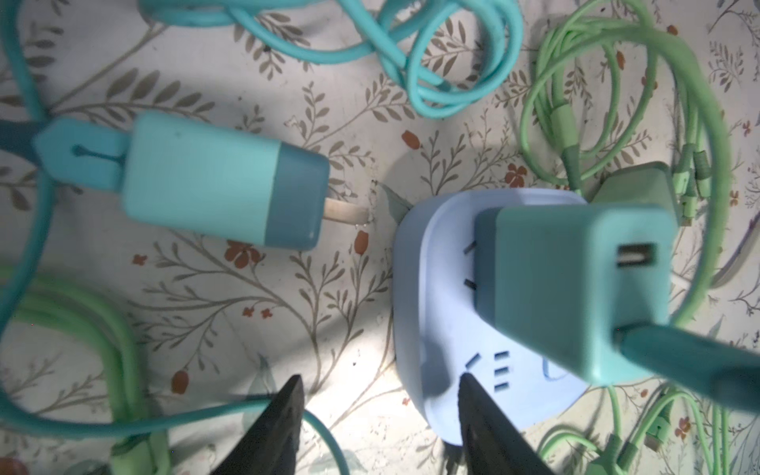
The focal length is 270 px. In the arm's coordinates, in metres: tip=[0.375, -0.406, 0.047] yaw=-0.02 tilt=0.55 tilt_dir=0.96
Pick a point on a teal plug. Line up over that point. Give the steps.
Teal plug: pixel (574, 266)
Spot straight below the gripper: (356, 355)
Offset right in the picture: about 0.034 m
Offset up in the picture: about 0.045 m
Picture right, in the arm's axes = (cos(yaw), sin(yaw)) = (cos(-0.02), sin(-0.02)) = (1.000, -0.020)
Picture up, in the arm's axes = (-sin(yaw), cos(yaw)) = (0.020, 1.000)
Move = offset right * picture right + offset up * picture up = 0.034 * (1.000, -0.020) + 0.045 * (0.020, 1.000) = (0.035, 0.044) m
New position = tip + move = (0.375, -0.406) + (0.035, 0.044) = (0.410, -0.362) m
Distance to move = sqrt(0.035^2 + 0.044^2) = 0.056 m
Already lined up (within 0.02 m)? 0.056 >= 0.02, so no
